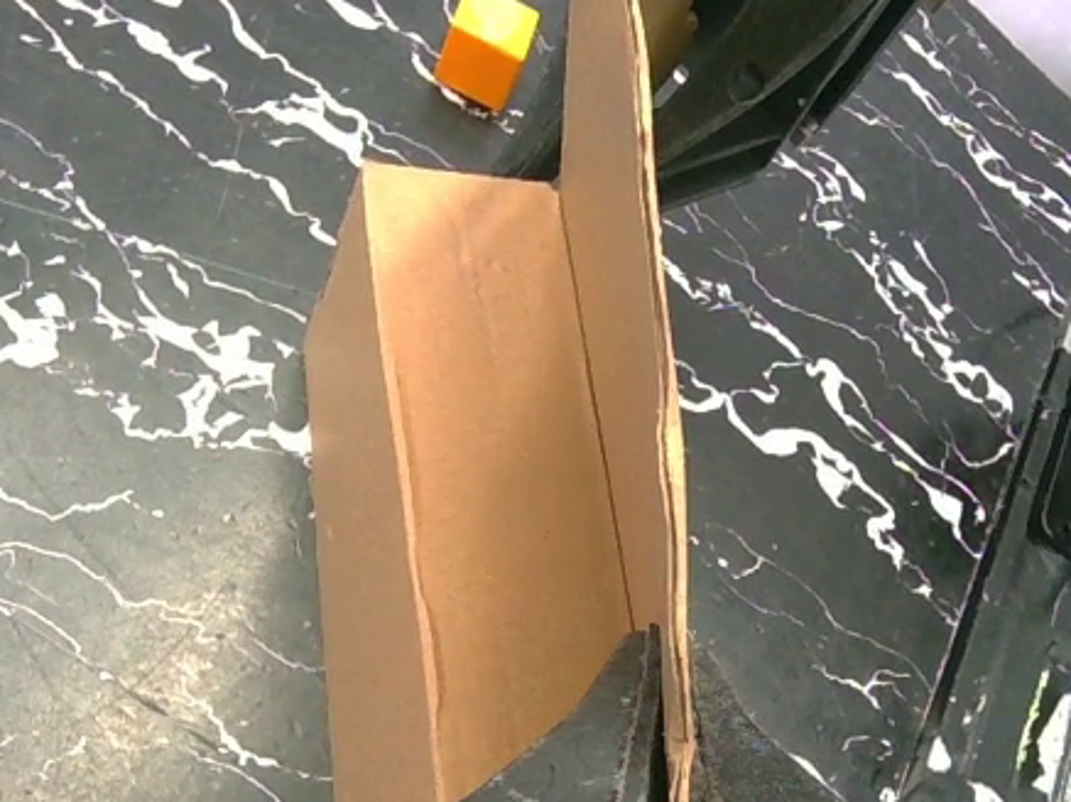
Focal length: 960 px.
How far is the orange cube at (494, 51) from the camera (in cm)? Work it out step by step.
Real span ≈ 2.9 cm
Edges: (447, 33), (522, 63)
Span in pixels = sqrt((522 - 447)^2 + (63 - 33)^2) = 81 px
Depth = focal length * real span / span in pixels = 960 * 2.9 / 81 = 34.4 cm
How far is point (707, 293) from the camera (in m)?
0.40
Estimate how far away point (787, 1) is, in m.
0.21
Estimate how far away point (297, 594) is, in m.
0.28
